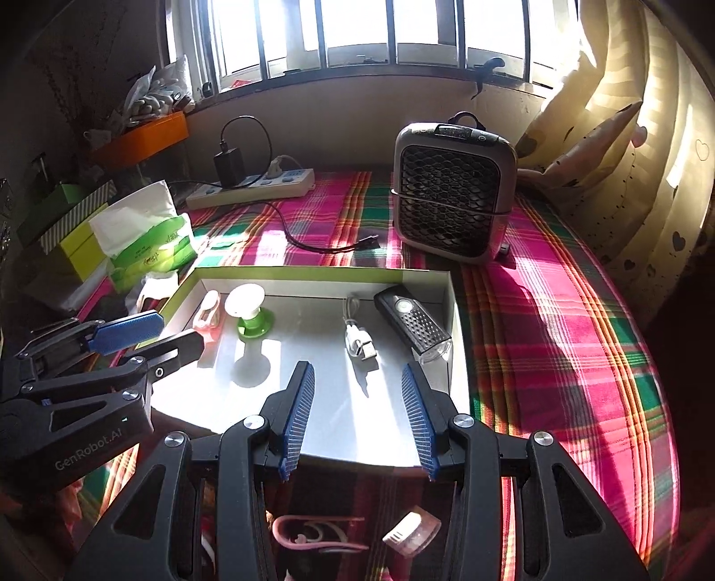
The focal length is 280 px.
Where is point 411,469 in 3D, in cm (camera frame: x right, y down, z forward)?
(2.8, 8.4, 11.5)

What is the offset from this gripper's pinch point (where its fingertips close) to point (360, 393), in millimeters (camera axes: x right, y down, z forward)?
(2, 26, 49)

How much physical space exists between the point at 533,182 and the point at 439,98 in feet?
0.79

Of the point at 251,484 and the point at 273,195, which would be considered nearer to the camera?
the point at 251,484

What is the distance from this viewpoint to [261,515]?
4.9cm

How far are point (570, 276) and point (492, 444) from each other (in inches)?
11.29

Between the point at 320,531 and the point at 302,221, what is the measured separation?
1.112 feet

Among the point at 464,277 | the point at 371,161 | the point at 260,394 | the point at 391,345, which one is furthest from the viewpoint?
the point at 371,161

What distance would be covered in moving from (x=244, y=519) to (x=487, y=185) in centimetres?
25.2

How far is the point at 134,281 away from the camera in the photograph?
26.7 cm

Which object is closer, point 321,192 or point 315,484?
point 315,484

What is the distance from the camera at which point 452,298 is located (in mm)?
191

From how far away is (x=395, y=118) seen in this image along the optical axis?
457 millimetres

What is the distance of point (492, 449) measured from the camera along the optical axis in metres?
0.06

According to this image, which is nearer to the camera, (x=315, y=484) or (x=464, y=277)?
(x=315, y=484)

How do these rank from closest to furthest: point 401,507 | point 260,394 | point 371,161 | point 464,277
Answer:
1. point 401,507
2. point 260,394
3. point 464,277
4. point 371,161

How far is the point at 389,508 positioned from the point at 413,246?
240mm

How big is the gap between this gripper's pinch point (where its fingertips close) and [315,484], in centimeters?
7.8

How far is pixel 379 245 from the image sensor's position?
300 millimetres

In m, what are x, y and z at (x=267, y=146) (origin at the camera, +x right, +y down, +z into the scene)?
(-0.198, -0.346, 0.530)

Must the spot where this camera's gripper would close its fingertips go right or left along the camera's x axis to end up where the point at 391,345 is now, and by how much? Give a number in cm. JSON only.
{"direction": "right", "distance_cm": 2.6}

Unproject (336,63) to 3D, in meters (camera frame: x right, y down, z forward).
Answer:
(-0.039, -0.490, 0.412)

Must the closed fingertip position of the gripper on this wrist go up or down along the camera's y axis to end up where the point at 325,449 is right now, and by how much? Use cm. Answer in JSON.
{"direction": "down", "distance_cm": 5.6}

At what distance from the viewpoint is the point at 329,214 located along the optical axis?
367 mm

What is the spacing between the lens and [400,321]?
193 millimetres

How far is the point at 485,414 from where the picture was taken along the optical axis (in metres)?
0.16

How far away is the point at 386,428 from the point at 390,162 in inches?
20.41
